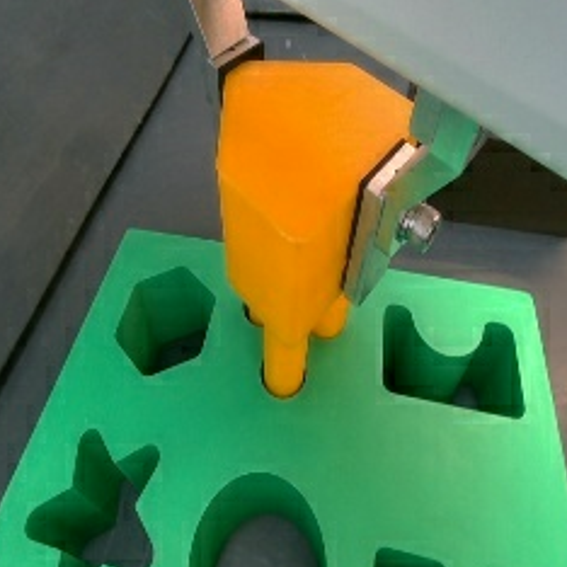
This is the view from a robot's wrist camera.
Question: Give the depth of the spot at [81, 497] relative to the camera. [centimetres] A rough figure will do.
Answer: 16 centimetres

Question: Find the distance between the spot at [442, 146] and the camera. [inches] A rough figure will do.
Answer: 4 inches

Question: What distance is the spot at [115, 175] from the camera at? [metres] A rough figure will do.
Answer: 0.33 metres

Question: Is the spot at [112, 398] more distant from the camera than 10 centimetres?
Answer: Yes

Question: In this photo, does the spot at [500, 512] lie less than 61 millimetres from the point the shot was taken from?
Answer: No

